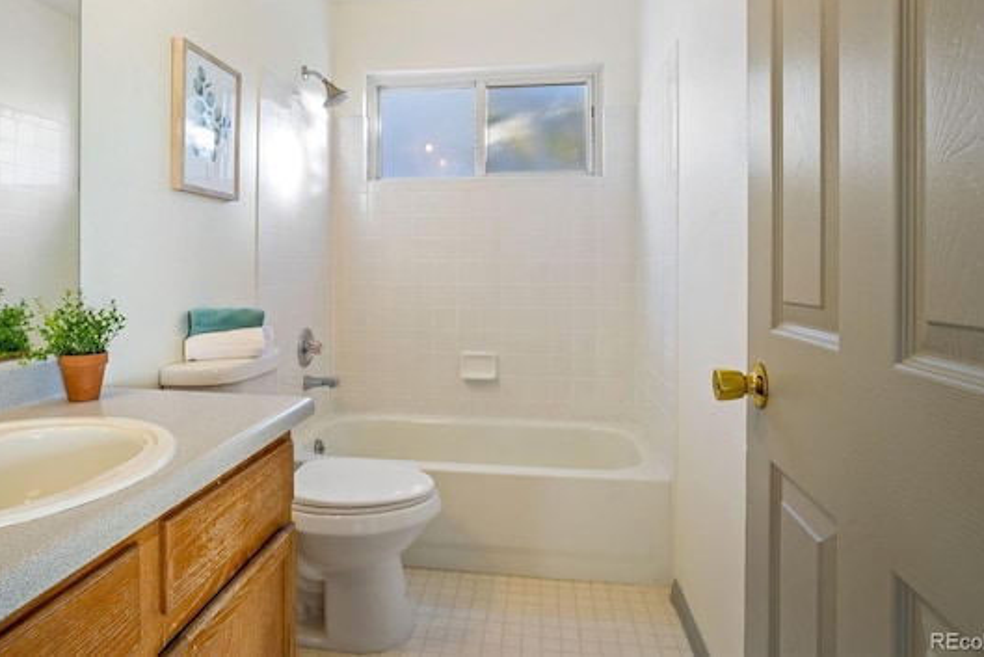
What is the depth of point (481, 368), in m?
2.684
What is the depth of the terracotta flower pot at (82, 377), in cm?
110.0
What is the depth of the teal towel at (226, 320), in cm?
165.0
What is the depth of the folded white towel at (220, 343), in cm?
157.0
